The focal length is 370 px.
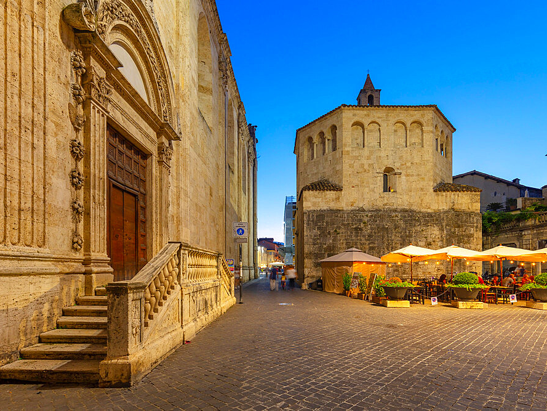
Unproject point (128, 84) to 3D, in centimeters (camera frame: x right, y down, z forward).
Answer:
(-361, -299, 911)

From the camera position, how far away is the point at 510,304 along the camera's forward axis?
15797mm

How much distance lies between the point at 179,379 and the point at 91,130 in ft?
17.0

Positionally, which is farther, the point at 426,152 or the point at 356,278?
the point at 426,152

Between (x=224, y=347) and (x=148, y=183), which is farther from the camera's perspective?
(x=148, y=183)

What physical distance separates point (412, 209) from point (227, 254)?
13.6 metres

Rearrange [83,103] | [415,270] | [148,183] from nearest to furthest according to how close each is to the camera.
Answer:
[83,103]
[148,183]
[415,270]

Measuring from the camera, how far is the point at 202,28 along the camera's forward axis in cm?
2071

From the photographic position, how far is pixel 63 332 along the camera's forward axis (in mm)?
5479

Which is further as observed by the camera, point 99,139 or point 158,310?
point 99,139

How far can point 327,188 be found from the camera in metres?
26.4

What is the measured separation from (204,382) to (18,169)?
13.1 feet

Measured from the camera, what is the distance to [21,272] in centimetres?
501

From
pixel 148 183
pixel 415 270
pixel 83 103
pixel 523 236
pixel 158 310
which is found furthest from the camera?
pixel 523 236

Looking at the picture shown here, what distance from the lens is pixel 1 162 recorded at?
4.94 meters

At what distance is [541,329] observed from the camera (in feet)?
30.6

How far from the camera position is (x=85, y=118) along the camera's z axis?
7277 millimetres

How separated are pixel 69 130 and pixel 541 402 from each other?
8.06 metres

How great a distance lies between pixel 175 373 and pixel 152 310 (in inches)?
43.8

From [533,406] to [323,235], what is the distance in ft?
70.2

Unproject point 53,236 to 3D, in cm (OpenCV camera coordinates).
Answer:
(-365, 52, 606)

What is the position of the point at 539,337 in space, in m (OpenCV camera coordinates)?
(5.69, 2.83, 8.12)

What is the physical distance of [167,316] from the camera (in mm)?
6439
